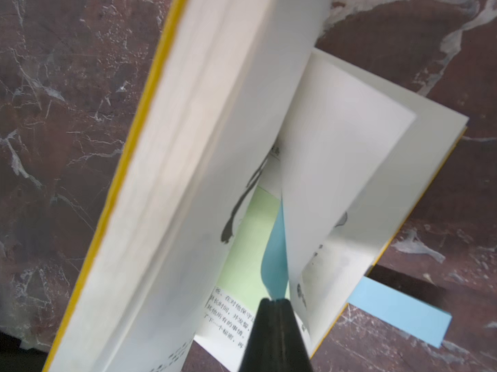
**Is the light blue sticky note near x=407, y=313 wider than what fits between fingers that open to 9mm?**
Yes

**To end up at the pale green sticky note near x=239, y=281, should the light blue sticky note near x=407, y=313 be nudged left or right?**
left

